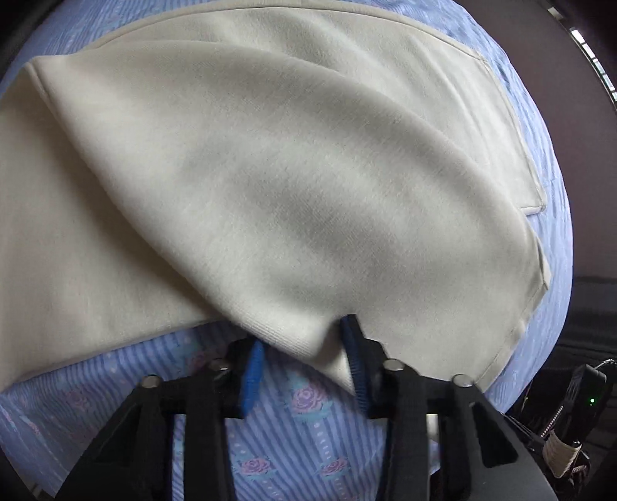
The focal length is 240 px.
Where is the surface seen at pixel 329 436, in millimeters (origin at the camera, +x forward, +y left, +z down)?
(114, -15, 105)

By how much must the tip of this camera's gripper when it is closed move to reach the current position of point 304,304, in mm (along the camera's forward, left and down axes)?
(-29, 0, -17)

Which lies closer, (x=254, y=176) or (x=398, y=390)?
(x=398, y=390)

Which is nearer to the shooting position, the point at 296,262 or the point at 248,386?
the point at 248,386

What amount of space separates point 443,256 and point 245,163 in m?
0.110

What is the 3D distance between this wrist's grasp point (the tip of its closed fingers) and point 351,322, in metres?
0.036

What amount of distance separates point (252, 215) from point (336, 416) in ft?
0.388

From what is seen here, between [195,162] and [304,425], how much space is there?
14.3cm

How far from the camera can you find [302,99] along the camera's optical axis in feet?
0.290

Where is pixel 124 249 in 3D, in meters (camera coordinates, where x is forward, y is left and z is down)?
(0.085, 0.082, -0.006)

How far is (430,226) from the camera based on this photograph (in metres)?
0.110

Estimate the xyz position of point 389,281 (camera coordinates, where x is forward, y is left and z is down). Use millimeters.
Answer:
(110, -41, 9)

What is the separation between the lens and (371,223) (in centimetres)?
10.1

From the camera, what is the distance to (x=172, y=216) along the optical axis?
0.257 ft

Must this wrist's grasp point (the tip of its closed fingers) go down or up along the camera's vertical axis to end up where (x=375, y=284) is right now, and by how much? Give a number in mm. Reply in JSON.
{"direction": "up", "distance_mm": 24}

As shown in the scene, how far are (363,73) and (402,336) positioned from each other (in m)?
0.160

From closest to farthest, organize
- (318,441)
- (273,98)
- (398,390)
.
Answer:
(398,390) < (273,98) < (318,441)

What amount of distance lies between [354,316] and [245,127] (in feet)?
0.321

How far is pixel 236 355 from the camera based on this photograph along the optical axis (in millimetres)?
83

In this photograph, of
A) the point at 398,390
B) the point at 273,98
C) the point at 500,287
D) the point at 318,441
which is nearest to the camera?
the point at 398,390

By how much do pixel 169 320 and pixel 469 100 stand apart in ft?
0.922

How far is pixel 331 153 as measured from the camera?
95 mm

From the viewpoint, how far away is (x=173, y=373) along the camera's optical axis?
0.310 ft

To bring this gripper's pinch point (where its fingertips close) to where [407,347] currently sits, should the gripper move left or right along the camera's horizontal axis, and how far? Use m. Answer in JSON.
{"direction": "right", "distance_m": 0.058}

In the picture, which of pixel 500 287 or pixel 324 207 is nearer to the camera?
pixel 324 207

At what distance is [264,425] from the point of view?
0.105 m

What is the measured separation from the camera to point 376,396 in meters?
0.067
